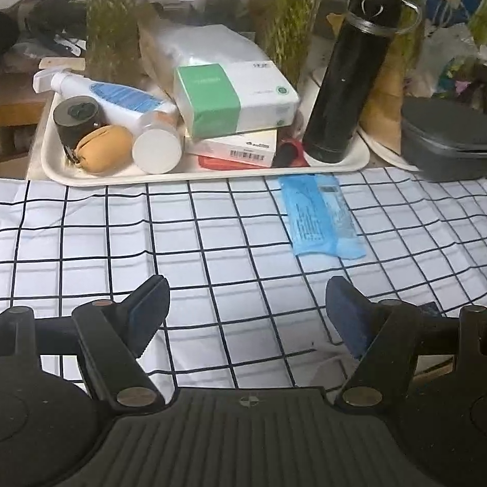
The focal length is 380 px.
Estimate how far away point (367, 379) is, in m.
0.07
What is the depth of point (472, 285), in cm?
38.9
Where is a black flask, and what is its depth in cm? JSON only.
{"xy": [354, 74], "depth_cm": 42.8}
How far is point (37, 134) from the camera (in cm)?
44.1
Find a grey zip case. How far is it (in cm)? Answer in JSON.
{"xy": [451, 139], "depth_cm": 47.7}
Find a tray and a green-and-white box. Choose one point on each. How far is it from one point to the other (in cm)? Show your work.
Tray: at (200, 174), depth: about 42.4 cm
Green-and-white box: at (233, 100), depth: about 42.1 cm
Gap in the image plane: about 9.1 cm
Depth gap = 42.4 - 42.1 = 0.3 cm
Distance = sqrt(gap in the image plane^2 + depth gap^2) = sqrt(9.1^2 + 0.3^2) = 9.1 cm
